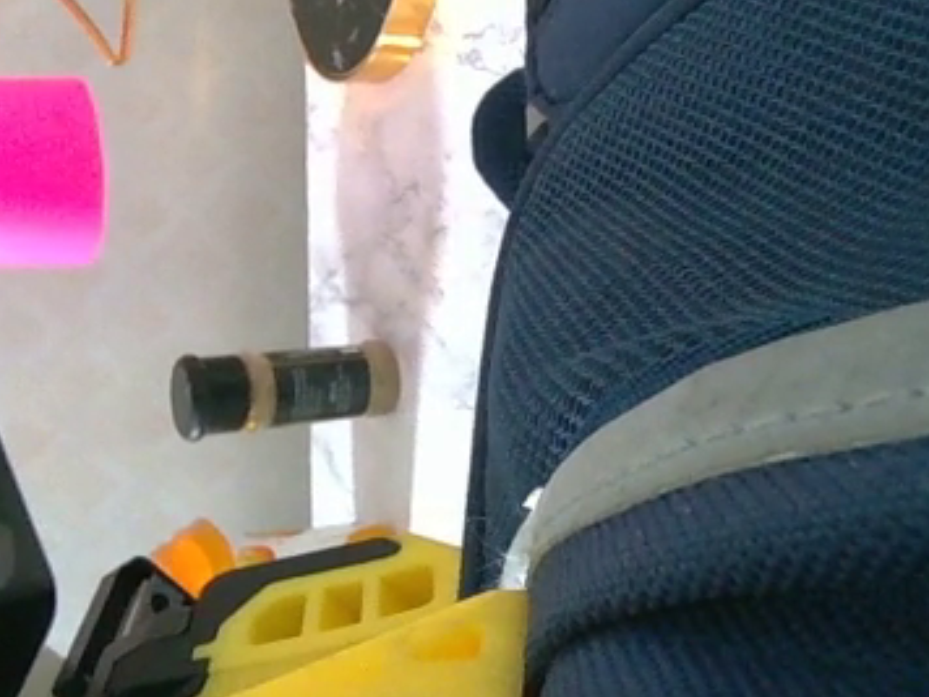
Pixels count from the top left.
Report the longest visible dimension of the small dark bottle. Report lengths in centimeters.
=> 11.1 cm
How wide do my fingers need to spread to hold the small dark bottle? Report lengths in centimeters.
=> 3.4 cm
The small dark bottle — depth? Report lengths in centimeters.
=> 50.8 cm
